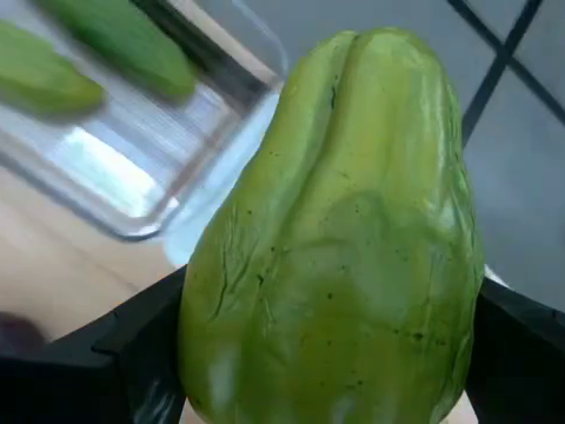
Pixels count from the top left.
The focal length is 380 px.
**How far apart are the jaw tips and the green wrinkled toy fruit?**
It measures 43 mm.

